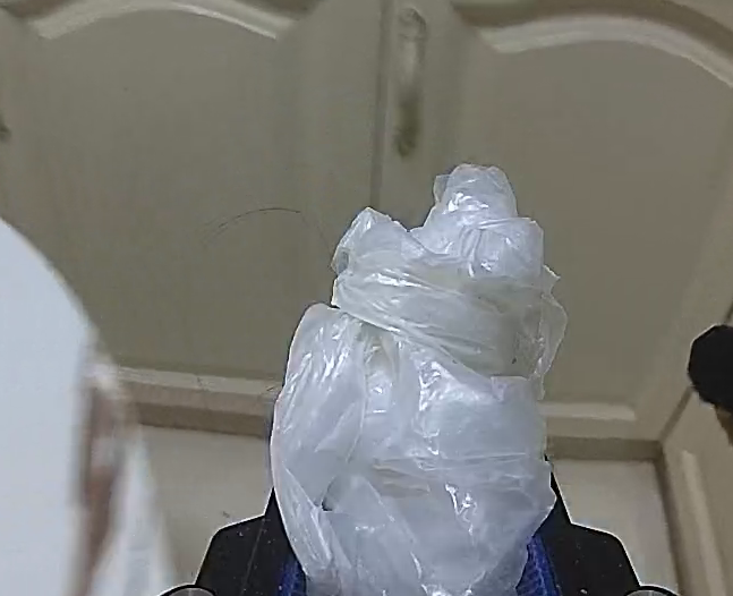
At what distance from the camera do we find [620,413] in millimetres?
1033

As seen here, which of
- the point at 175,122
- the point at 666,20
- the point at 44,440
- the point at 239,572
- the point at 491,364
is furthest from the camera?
the point at 175,122

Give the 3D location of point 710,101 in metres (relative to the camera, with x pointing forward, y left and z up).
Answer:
(0.685, -0.349, 0.202)

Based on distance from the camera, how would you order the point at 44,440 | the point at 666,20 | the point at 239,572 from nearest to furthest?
the point at 239,572 → the point at 44,440 → the point at 666,20

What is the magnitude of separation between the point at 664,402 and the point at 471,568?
1006 mm

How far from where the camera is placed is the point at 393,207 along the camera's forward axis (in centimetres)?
81.3

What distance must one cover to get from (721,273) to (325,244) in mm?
478

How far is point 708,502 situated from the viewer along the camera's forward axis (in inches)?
35.65

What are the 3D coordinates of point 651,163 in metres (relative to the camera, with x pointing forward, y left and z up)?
(0.745, -0.302, 0.143)

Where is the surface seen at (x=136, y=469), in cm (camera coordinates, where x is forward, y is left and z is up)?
(23.8, 7.8, -5.7)

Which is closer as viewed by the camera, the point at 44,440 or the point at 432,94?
the point at 44,440

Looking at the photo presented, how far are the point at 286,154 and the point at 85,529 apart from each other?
60.0 centimetres

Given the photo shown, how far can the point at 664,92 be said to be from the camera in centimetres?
68.5

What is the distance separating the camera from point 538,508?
0.101 m

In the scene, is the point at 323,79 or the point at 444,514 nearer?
the point at 444,514

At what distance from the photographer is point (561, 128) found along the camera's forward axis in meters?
0.729

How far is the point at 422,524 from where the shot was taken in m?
0.099

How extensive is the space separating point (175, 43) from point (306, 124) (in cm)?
15.9

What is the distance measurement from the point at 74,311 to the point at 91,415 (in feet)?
0.191

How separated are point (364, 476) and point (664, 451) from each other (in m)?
1.068

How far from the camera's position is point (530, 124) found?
72.7 cm

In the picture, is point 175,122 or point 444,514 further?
point 175,122

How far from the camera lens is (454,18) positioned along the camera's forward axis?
65.6cm
